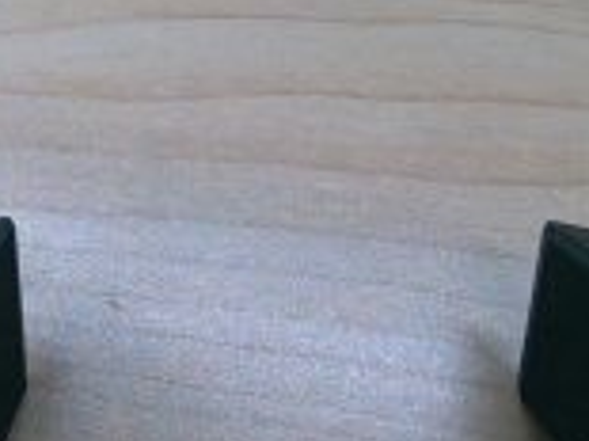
[request] Which one's further back, point (x=343, y=5) or point (x=332, y=355)? Return JSON.
[reply] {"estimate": "point (x=343, y=5)"}
[request] How far off is point (x=256, y=218) from whoever took this picture? Measure in inches. Return JSON.
[reply] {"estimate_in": 4.8}
[request] Say how much deeper point (x=248, y=245) sits than point (x=583, y=385). Measure in inches. Return JSON.
[reply] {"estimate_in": 1.3}
[request] please estimate depth for point (x=229, y=420)
Measure in inches. Return JSON.
[reply] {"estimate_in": 4.2}
[request] In the actual world, point (x=229, y=420) is how far from point (x=248, y=245)? Measure in inches. Return JSON.
[reply] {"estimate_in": 1.0}
[request] Based on this photo, what's the distance between point (x=343, y=5) and point (x=583, y=385)? Measure in inches. Return JSON.
[reply] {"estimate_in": 3.2}
[request] depth from camera for point (x=465, y=439)
Measure in inches. Return JSON.
[reply] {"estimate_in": 4.2}
